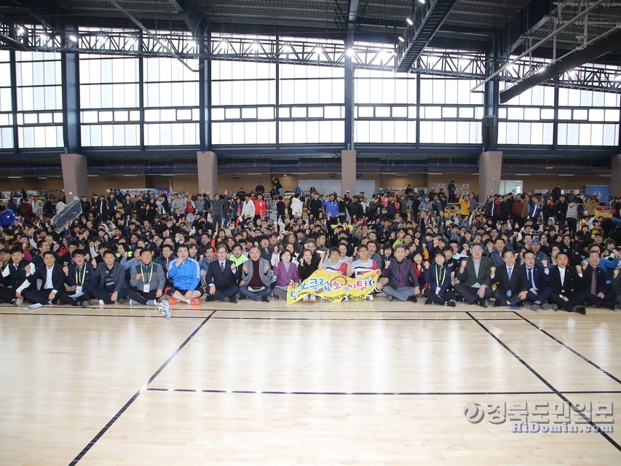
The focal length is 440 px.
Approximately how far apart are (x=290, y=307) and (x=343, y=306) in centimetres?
122

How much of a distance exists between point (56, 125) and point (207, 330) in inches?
1009

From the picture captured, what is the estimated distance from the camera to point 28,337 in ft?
25.6

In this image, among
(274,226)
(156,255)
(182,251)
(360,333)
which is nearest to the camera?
(360,333)

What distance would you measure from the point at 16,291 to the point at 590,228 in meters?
21.8

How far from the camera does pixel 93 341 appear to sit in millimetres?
7578

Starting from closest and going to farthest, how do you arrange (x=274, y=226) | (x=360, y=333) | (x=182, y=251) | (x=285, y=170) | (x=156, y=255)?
(x=360, y=333) < (x=182, y=251) < (x=156, y=255) < (x=274, y=226) < (x=285, y=170)

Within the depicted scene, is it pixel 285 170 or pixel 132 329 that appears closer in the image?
pixel 132 329

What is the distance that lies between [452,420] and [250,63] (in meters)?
25.8

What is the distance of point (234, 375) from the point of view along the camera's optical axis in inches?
244

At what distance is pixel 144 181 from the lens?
1198 inches

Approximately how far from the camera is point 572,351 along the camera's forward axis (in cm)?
713

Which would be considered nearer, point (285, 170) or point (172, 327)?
point (172, 327)

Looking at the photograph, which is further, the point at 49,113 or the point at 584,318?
the point at 49,113

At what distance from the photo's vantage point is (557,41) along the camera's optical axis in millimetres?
24084

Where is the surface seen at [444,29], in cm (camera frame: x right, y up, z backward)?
(718, 1091, -2384)

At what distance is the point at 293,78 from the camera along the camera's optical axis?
27.2m

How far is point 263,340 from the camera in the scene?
303 inches

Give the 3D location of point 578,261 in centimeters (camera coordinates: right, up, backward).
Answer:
(714, -75, -1187)

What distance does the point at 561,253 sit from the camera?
33.5 ft

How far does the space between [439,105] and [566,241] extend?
54.3 feet

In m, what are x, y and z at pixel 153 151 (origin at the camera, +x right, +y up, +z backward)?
(-9.96, 5.14, -28.00)

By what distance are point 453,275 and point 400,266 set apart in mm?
1293
